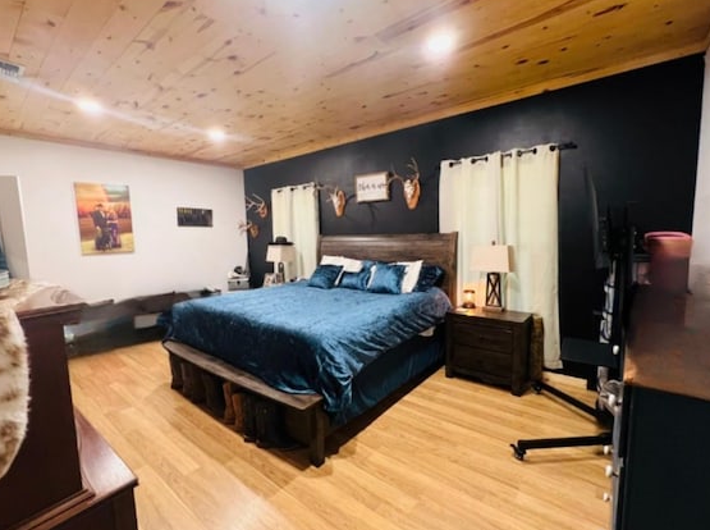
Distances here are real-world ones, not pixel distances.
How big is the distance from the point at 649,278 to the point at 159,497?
2.84m

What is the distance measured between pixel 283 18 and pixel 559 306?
9.66ft

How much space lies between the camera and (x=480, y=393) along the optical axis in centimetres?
279

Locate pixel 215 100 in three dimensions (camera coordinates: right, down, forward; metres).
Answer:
(-1.18, -1.37, 2.79)

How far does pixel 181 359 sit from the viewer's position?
2663 millimetres

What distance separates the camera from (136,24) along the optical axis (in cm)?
174

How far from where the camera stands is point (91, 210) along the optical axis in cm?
386

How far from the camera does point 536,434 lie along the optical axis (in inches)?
88.0

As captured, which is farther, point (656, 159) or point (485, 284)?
point (485, 284)

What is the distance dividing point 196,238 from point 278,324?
11.1 ft

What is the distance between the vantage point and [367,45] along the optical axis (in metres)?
2.08

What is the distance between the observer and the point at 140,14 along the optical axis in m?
1.65

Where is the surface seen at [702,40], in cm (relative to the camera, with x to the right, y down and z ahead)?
(215, -139, 226)

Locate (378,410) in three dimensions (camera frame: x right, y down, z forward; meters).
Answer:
(0.16, 1.11, 2.55)

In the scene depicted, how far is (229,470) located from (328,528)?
2.29ft

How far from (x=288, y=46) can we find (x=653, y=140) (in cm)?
260

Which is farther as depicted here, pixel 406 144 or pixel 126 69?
pixel 406 144

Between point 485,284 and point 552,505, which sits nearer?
point 552,505

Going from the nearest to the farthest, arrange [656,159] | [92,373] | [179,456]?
1. [179,456]
2. [656,159]
3. [92,373]

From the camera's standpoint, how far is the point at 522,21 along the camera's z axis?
1952mm

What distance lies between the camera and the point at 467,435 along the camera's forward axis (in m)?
2.22

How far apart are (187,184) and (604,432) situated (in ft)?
17.3

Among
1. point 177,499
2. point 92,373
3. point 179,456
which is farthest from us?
point 92,373
